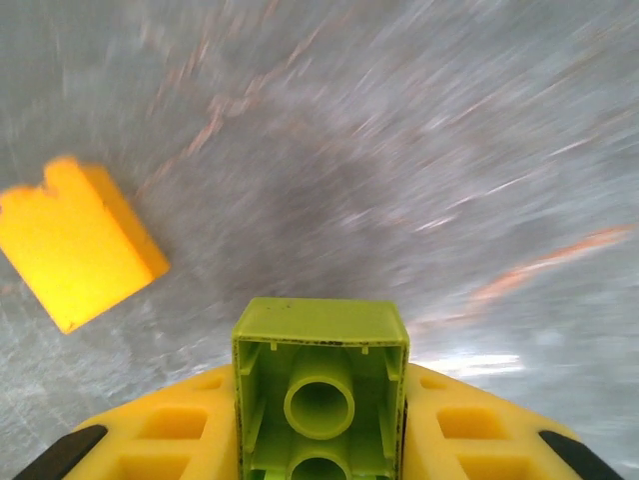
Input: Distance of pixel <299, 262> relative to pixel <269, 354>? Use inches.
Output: Looks like 2.0 inches.
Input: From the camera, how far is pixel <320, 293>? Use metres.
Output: It's 0.129 metres away.
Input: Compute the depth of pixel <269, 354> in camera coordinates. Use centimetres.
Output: 7.9 centimetres or so.
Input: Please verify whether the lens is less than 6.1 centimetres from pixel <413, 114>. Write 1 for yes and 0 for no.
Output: 0
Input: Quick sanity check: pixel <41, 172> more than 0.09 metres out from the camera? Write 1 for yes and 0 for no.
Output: 1
